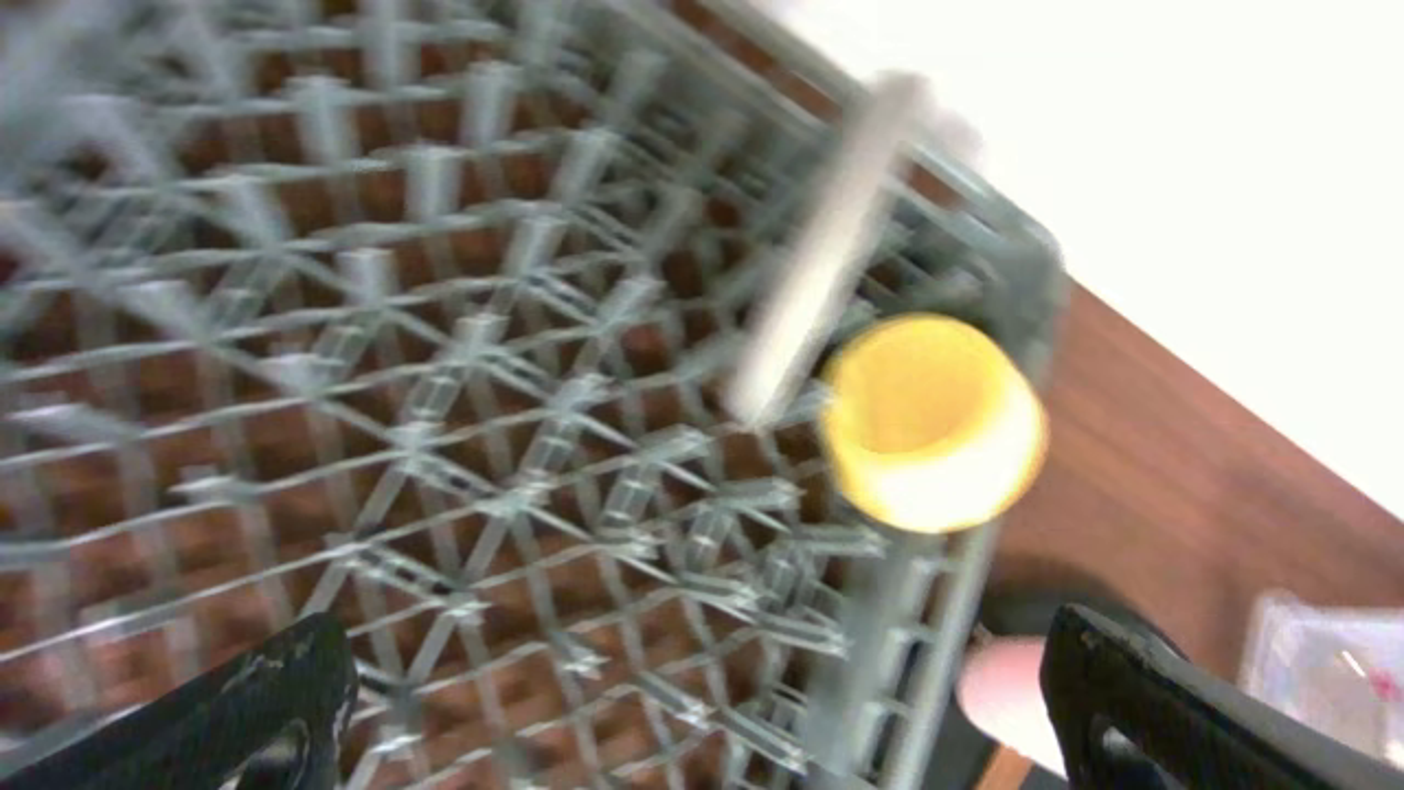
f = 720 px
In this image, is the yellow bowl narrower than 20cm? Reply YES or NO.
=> YES
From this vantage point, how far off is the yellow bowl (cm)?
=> Maybe 35.5cm.
